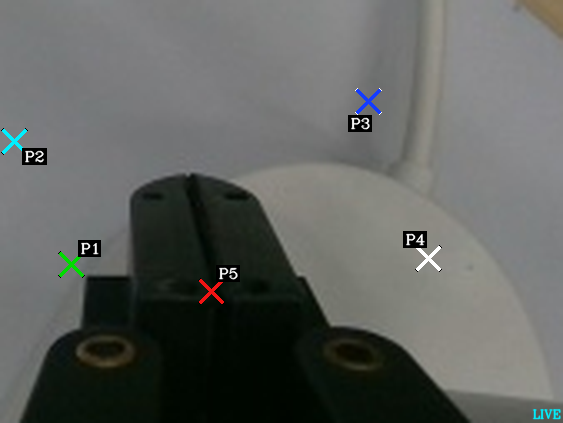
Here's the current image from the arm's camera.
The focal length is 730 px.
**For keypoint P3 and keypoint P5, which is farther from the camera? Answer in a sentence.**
Between keypoint P3 and keypoint P5, the object deeper in the scene is keypoint P3.

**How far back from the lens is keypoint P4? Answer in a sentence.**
The distance from the camera to keypoint P4 is 154mm.

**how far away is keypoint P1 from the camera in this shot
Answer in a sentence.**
From where the picture was taken, keypoint P1 is about 147mm away.

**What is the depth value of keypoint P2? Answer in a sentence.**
The camera depth at keypoint P2 is 145mm.

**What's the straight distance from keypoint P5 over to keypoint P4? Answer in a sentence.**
Measured in 3D, the distance from keypoint P5 to keypoint P4 is 84mm.

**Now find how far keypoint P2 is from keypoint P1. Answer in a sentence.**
The distance of keypoint P1 from keypoint P2 is about 29mm.

